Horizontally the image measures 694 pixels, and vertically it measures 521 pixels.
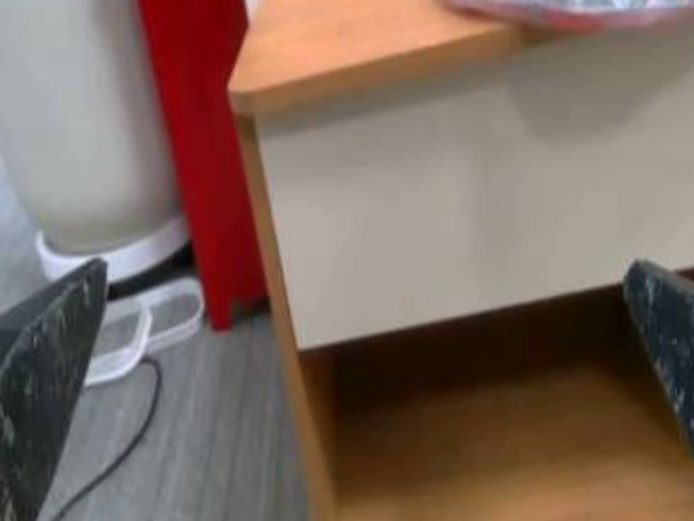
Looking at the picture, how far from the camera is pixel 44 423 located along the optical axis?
94 millimetres

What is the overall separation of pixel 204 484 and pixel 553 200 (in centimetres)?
55.4

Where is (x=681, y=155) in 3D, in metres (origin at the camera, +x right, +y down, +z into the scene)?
(0.223, -0.053, 0.432)

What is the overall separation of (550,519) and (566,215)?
0.264m

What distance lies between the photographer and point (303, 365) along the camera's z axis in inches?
19.74

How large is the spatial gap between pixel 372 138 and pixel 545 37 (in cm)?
11.5

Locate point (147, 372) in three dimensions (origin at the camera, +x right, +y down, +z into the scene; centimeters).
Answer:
(-32.7, 13.7, 100.4)

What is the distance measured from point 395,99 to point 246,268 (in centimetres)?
66.8

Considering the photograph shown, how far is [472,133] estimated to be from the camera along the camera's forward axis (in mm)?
419

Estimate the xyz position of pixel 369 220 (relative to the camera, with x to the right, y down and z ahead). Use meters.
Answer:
(0.015, -0.021, 0.440)

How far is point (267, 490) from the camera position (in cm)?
78.7

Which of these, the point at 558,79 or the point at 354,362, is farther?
the point at 354,362

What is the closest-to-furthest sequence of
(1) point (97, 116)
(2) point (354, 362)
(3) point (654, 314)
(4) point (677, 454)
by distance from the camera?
(3) point (654, 314) < (4) point (677, 454) < (2) point (354, 362) < (1) point (97, 116)

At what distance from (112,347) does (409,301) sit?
754mm

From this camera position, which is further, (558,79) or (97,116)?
(97,116)

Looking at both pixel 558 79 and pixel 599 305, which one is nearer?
pixel 558 79

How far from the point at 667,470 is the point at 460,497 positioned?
0.646ft

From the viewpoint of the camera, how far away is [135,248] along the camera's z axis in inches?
44.07

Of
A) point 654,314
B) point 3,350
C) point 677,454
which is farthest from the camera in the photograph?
point 677,454

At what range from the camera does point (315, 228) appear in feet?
1.441

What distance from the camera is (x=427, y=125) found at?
41.4 centimetres

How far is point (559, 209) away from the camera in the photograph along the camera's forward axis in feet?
1.457

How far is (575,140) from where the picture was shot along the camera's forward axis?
42.4cm
